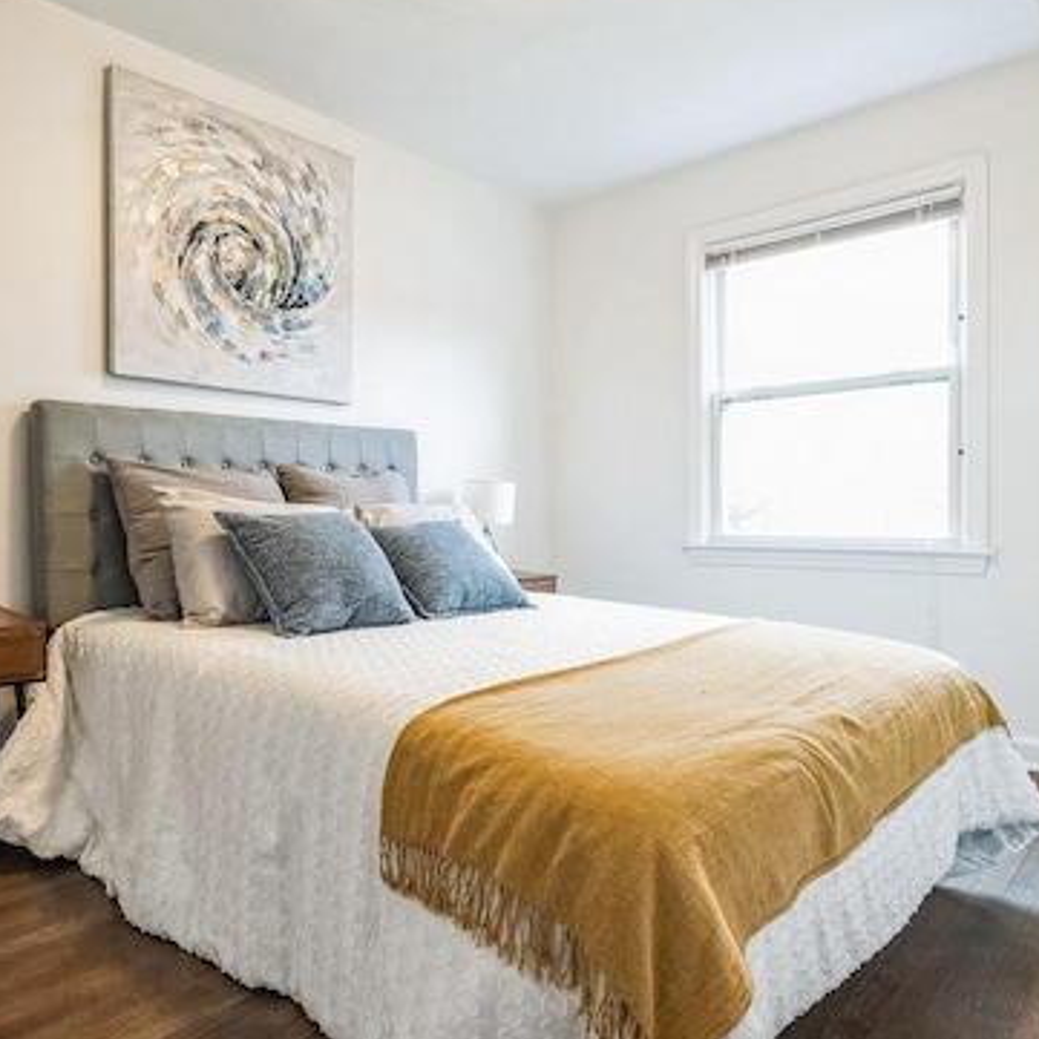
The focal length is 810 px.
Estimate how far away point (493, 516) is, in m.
3.72
